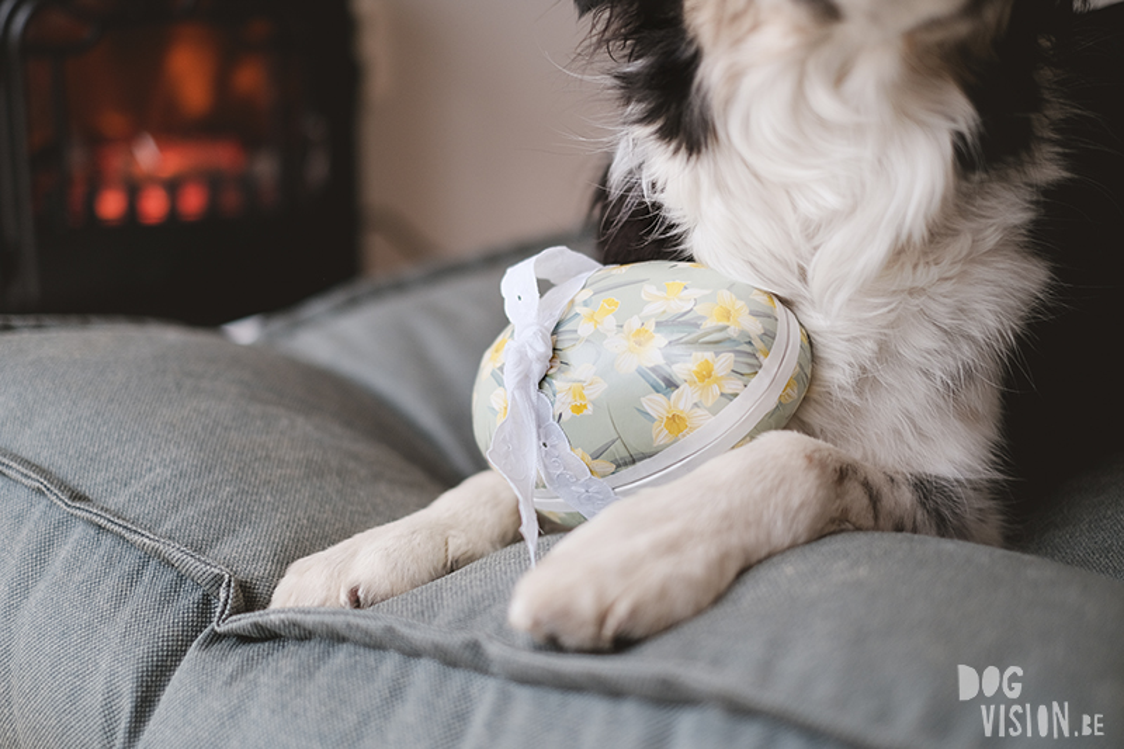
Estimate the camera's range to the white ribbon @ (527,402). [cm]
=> 49.9 centimeters
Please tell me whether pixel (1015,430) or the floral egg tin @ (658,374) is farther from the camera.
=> Pixel (1015,430)
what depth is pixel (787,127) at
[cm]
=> 51.1 centimeters
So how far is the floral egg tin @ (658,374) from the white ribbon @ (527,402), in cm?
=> 5.6 centimeters
